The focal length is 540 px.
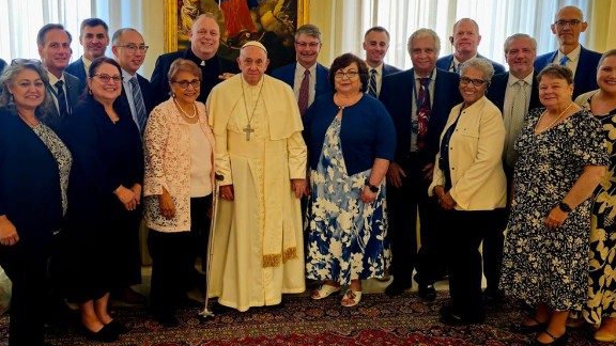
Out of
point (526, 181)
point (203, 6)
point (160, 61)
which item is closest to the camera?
point (526, 181)

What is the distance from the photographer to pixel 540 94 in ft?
9.73

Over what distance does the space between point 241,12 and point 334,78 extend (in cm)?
171

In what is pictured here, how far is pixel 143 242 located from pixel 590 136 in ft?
10.6

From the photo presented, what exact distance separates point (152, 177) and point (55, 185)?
23.4 inches

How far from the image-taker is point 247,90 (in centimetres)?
328

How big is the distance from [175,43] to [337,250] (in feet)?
7.54

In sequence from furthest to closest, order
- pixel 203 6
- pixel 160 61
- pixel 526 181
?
pixel 203 6 > pixel 160 61 > pixel 526 181

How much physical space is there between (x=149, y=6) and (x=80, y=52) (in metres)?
0.69

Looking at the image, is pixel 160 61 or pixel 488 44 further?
pixel 488 44

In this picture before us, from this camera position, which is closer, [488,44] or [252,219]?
[252,219]

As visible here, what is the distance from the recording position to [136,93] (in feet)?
11.3

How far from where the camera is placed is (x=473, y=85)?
315 centimetres

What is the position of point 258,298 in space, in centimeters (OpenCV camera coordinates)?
(-32, 79, 344)

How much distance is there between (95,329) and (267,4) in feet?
9.92

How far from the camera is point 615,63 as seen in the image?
9.64 feet

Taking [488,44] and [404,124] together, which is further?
[488,44]

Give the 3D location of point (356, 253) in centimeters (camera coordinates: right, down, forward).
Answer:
(31, 51, 350)

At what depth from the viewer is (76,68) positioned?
3.47 meters

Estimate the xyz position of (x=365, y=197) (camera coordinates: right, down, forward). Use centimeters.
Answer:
(35, 15, 339)

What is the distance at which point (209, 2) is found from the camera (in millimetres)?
4556

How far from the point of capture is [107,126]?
9.06ft

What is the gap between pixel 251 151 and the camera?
10.8ft
